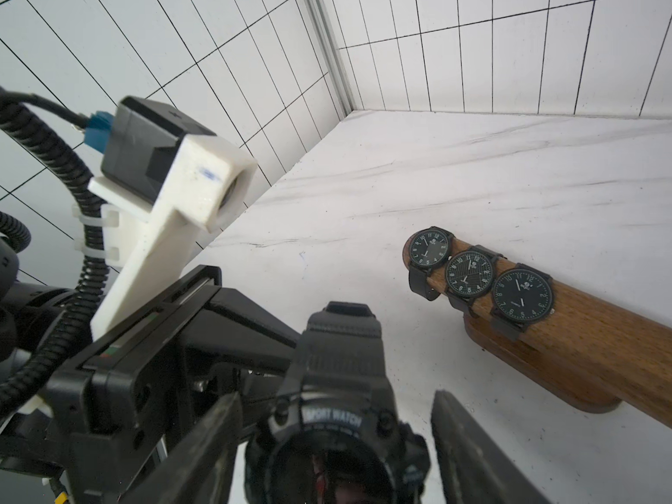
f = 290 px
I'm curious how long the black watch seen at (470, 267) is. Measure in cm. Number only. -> 5.6
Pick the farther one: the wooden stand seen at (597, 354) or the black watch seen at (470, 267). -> black watch
